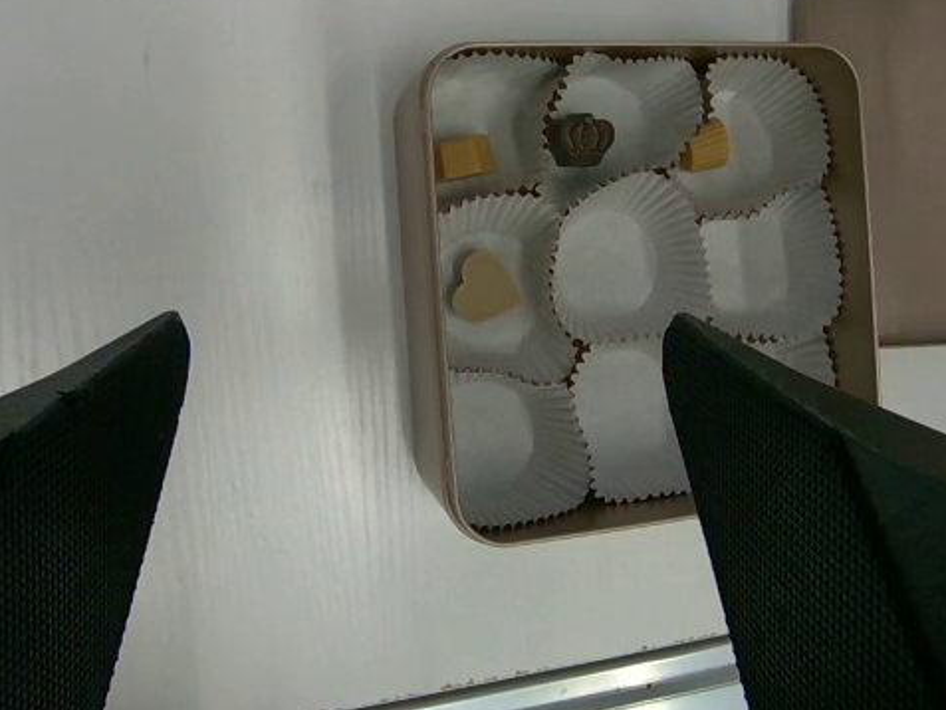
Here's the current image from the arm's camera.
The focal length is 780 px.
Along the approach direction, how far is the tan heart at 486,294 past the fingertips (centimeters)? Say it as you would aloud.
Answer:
eleven centimetres
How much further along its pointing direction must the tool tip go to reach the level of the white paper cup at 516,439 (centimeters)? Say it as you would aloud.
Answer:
seven centimetres
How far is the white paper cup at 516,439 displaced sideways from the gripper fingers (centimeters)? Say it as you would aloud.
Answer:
four centimetres to the right
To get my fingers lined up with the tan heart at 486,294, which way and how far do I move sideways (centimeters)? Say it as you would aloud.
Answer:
two centimetres to the right
